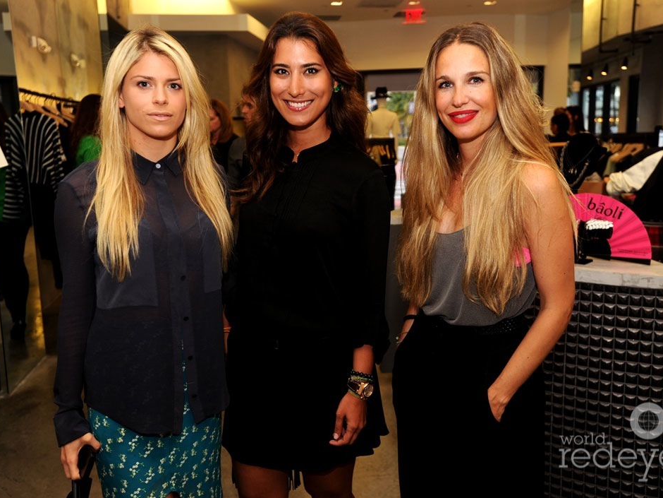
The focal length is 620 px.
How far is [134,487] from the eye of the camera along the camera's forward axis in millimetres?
1495

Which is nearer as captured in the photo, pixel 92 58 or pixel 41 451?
pixel 41 451

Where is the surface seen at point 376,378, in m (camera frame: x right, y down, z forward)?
(0.13, 0.37, 1.78)

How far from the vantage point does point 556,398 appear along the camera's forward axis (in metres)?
2.47

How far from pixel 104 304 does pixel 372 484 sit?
1.88 m

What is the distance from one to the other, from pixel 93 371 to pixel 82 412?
0.36 feet

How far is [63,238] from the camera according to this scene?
1451 millimetres

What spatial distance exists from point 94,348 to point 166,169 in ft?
1.58

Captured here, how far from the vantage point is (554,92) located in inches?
510

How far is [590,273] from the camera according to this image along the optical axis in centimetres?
233

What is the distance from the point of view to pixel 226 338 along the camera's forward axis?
1.85m

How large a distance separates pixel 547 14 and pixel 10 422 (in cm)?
1267

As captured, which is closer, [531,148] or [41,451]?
[531,148]

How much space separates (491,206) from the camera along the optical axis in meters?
1.52

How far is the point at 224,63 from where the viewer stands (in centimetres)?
854

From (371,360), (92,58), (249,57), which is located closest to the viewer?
(371,360)

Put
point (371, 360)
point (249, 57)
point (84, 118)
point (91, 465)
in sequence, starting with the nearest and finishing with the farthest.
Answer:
1. point (91, 465)
2. point (371, 360)
3. point (84, 118)
4. point (249, 57)

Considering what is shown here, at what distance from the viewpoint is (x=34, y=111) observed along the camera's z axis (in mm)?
4287

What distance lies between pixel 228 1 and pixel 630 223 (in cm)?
931

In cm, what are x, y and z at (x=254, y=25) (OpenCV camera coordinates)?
(-107, -311, 855)

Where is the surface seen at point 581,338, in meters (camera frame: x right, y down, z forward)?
(0.96, 0.34, 2.38)

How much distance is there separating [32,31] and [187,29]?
393cm

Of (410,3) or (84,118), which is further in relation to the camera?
(410,3)
